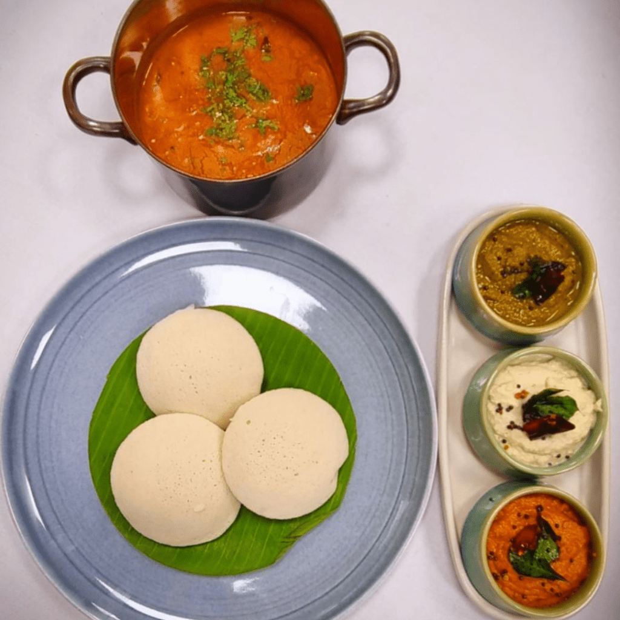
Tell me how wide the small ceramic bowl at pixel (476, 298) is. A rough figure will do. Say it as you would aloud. eight centimetres
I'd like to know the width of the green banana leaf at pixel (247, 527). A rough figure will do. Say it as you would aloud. sixteen centimetres
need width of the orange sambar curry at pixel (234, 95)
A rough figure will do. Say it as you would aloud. eleven centimetres
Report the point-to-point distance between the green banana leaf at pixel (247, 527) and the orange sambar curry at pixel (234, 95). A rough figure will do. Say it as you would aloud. twenty-five centimetres
